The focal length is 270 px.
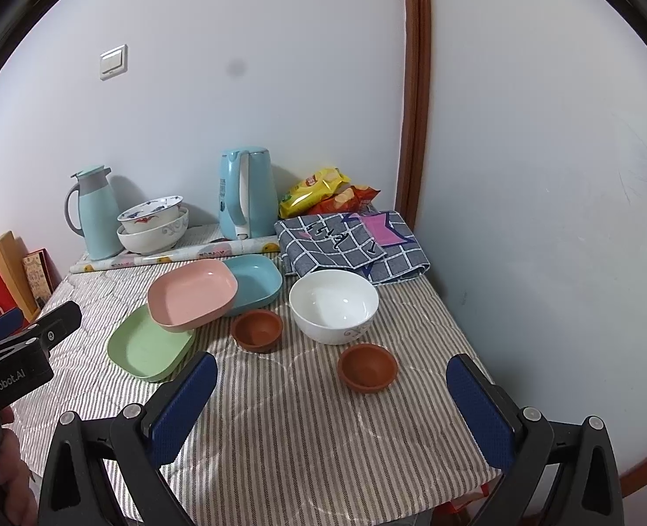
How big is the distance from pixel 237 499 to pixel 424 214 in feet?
2.419

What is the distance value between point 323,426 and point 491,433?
0.244 m

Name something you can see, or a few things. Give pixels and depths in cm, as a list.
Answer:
- desk [283, 460]: 22.6 cm

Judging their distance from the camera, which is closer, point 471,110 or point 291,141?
point 471,110

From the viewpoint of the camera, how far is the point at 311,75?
55.9cm

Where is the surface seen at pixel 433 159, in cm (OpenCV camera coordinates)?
(27.8, -26.7, 61.1)

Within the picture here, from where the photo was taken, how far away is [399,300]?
1.456 feet

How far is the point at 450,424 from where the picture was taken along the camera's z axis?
252mm

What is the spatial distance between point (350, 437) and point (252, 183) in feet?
1.615

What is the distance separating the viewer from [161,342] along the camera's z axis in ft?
1.132

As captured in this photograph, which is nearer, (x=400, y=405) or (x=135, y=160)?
(x=400, y=405)

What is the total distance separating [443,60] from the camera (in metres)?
0.464

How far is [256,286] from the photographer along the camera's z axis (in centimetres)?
46.3

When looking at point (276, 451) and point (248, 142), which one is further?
point (248, 142)

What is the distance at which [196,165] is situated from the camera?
2.037ft

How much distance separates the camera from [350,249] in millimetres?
514

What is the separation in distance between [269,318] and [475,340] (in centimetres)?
44.7

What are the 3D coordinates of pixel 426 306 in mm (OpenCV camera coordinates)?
(175, 73, 430)
